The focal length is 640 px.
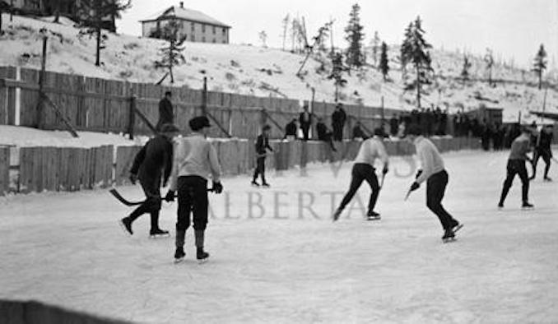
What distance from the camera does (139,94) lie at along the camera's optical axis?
64.0 feet

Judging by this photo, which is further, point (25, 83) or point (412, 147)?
point (412, 147)

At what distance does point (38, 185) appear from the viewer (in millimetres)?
12562

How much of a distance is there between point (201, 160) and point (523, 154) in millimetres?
6970

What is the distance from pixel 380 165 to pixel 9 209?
1622 cm

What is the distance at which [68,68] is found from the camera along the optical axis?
113ft

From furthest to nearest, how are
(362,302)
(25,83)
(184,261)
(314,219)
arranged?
(25,83) > (314,219) > (184,261) > (362,302)

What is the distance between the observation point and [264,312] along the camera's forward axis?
16.6 feet

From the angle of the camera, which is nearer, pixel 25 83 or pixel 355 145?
pixel 25 83

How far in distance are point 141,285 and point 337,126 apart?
66.3 ft

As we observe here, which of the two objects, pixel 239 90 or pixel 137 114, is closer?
pixel 137 114

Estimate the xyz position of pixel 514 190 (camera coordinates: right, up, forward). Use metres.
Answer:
(5.85, -0.70, 15.94)

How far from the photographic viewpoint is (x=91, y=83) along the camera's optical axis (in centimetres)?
1791

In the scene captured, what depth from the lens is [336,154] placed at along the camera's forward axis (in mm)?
25266

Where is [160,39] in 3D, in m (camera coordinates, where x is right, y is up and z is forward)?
(-10.54, 10.83, 56.91)

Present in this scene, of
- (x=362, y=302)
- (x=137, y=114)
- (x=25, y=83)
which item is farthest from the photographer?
(x=137, y=114)

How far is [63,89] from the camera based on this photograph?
16875mm

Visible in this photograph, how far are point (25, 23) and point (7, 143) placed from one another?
103ft

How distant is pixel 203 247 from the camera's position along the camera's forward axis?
7570 millimetres

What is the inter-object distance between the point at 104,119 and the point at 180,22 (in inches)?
2131

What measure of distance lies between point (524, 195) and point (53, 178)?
919cm

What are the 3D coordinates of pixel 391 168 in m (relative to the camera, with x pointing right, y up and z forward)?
(4.15, -0.23, 23.70)

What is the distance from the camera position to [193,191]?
6.96 metres
